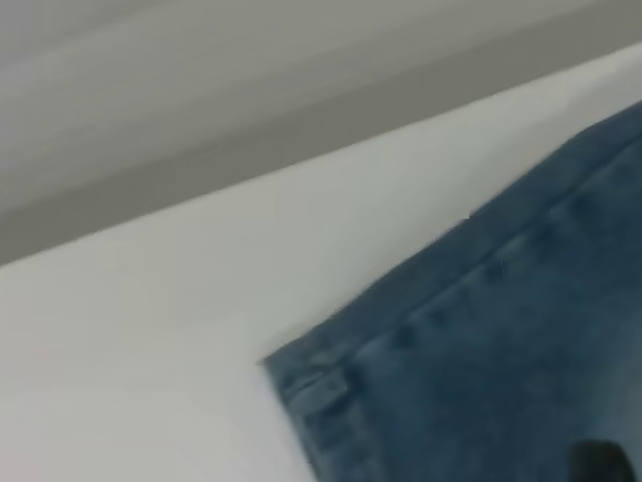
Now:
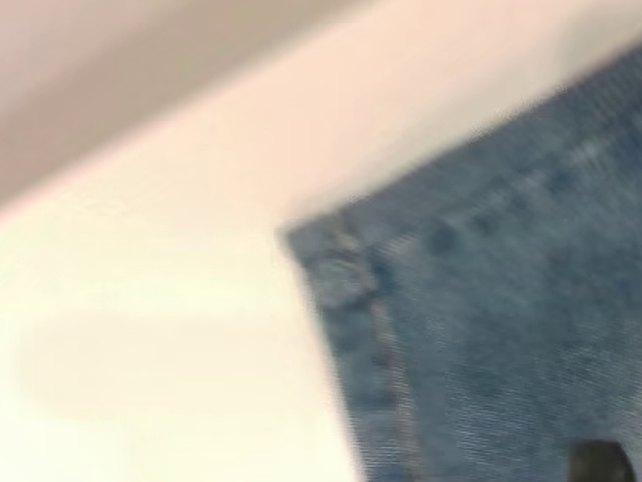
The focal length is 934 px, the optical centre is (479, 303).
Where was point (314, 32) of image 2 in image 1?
[340, 138]
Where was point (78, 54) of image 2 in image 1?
[122, 136]
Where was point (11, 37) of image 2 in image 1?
[65, 114]
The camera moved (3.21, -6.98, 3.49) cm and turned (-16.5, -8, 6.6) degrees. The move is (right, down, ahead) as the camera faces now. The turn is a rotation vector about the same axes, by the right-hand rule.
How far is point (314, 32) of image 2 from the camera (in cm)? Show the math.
Same point in image 1: (340, 138)
Lens distortion: small
Without the rotation = (340, 138) rotated by (16.5, 8, -6.6) degrees = (429, -147)
Parallax in y = -147 - 32 = -179 px
Pixels from centre = -147 - 303 = -450 px
Depth = (focal length * move down - pixels from centre * move ahead) / parallax = (934 * (-6.98) - (-450) * 3.49) / (-179) = (-6519.32 - (-1570.5)) / (-179) = -4948.82 / (-179) = 27.6 cm
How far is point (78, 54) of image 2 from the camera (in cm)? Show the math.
Same point in image 1: (122, 136)
Lens distortion: small
Without the rotation = (122, 136) rotated by (16.5, 8, -6.6) degrees = (207, -111)
Parallax in y = -111 - 54 = -165 px
Pixels from centre = -111 - 303 = -414 px
Depth = (focal length * move down - pixels from centre * move ahead) / parallax = (934 * (-6.98) - (-414) * 3.49) / (-165) = (-6519.32 - (-1444.86)) / (-165) = -5074.46 / (-165) = 30.8 cm
